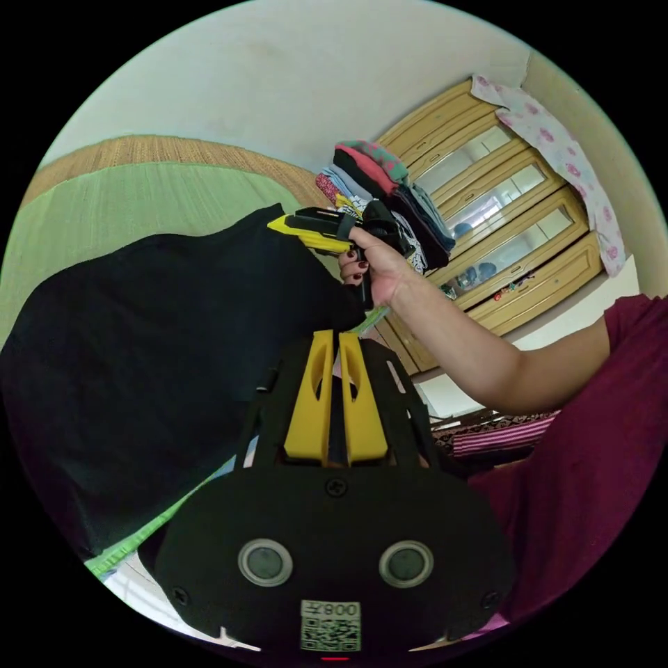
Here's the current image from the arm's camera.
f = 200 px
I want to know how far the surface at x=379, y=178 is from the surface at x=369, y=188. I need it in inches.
3.4 in
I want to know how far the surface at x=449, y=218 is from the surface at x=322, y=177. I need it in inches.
37.0 in
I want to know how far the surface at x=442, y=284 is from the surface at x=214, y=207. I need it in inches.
58.2 in
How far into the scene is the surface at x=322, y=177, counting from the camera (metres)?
0.954 m
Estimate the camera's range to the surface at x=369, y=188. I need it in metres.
0.905 m
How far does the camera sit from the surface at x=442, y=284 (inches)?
52.5 in
